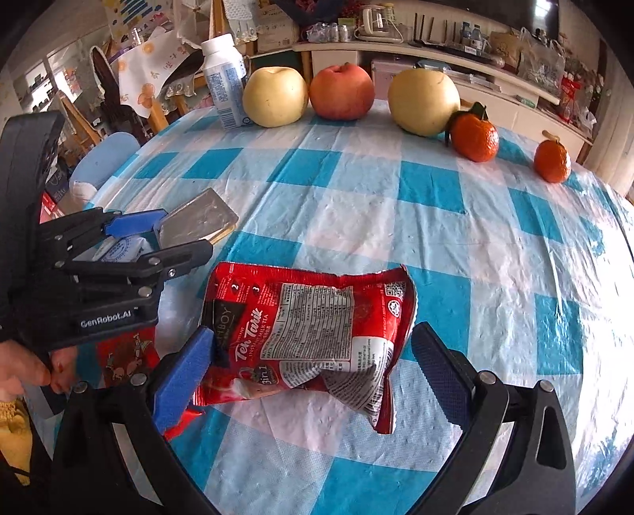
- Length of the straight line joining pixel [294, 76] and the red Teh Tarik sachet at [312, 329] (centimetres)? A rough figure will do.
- They're about 26 cm apart.
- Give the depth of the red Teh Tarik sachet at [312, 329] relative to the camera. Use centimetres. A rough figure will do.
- About 10 cm from the camera.
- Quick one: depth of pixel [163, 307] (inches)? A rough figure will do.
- Pixel [163, 307] sits about 6 in away.
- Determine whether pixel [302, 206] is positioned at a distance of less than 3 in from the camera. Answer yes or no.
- no
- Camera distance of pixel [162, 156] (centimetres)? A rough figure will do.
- The depth is 28 cm.
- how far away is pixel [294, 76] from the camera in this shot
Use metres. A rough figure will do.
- About 0.21 m.
